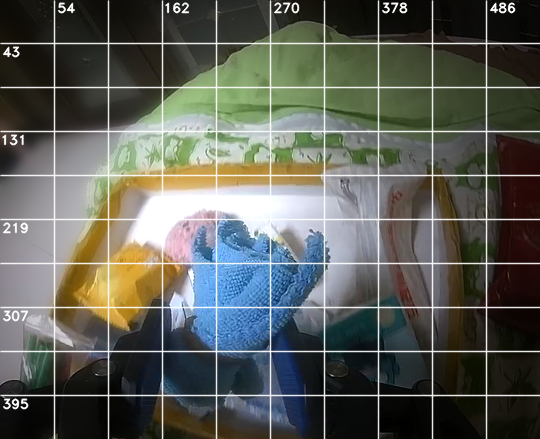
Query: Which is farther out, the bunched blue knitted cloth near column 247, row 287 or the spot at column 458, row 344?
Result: spot at column 458, row 344
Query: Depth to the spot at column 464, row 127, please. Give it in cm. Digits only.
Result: 24.1
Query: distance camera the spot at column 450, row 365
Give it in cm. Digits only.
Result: 13.8
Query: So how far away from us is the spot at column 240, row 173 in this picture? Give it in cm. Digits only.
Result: 26.0
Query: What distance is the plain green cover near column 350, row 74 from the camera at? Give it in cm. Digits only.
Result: 29.9
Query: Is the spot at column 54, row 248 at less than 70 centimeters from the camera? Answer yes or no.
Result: No
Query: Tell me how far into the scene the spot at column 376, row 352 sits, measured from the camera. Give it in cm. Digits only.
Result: 15.2
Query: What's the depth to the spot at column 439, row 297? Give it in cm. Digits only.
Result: 18.9
